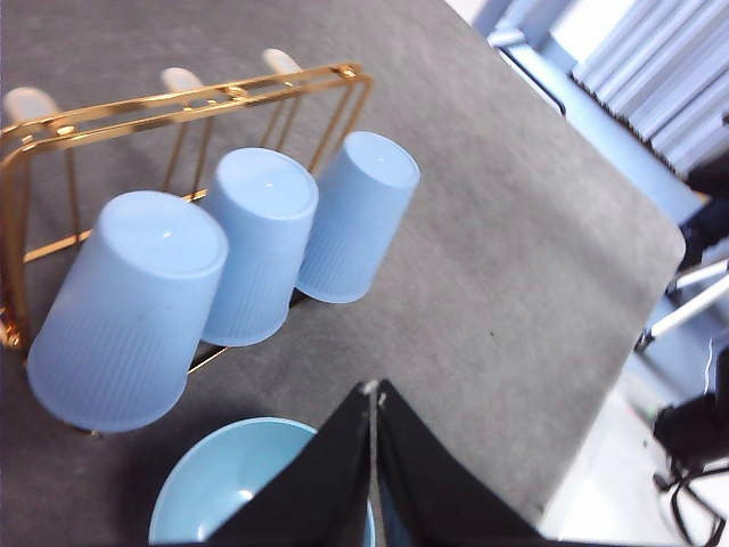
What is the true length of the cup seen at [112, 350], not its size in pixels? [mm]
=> A ruler laid along the cup seen at [112, 350] would read about 129 mm.
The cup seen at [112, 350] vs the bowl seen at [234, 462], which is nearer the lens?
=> Checking the cup seen at [112, 350] against the bowl seen at [234, 462], the one with less depth is the cup.
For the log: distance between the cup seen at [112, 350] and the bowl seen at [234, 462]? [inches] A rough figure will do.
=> The Euclidean distance from the cup seen at [112, 350] to the bowl seen at [234, 462] measures 4 in.
